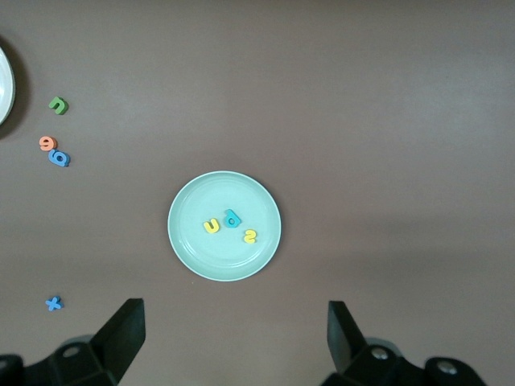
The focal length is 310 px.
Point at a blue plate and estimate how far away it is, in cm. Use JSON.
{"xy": [222, 255], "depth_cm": 57.3}
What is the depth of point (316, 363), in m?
0.60
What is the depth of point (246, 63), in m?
0.53
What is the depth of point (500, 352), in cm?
59.3
